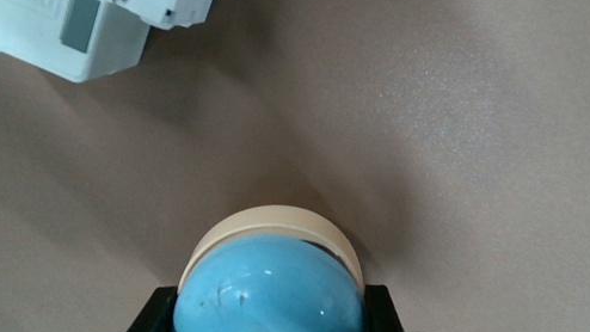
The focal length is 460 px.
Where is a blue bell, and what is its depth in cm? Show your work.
Location: (271, 320)
Edges: (174, 313), (363, 313)
Apparent span = 363 − 174 = 189 px
True span ≈ 5.4 cm
Depth = focal length × true span ÷ apparent span = 460 × 5.4 ÷ 189 = 13.1 cm
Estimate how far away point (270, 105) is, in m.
0.154
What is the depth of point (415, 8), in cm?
14.3
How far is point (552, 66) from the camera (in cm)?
14.5
